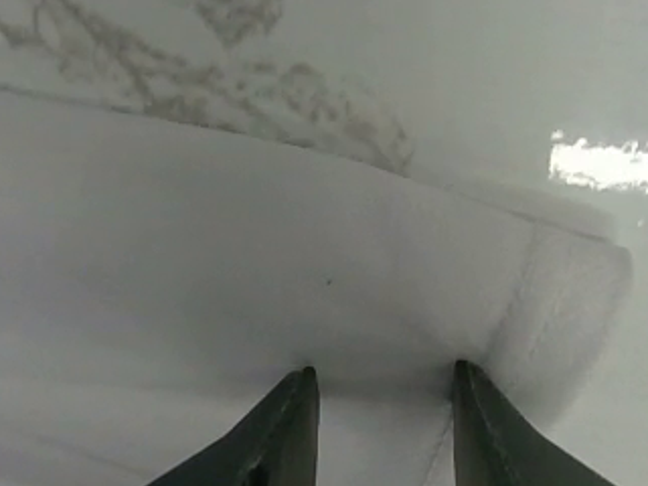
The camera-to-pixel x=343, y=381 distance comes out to 0.158 m.
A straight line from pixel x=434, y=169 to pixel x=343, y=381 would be 0.048 m long.
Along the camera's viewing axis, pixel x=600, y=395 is 0.153 m out.
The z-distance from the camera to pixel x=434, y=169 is 0.138 m.
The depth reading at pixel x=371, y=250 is 0.145 m.
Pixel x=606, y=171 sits 0.134 m from the camera.
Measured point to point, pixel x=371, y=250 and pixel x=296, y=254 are 0.014 m apart.
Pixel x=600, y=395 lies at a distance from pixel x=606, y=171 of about 0.048 m.
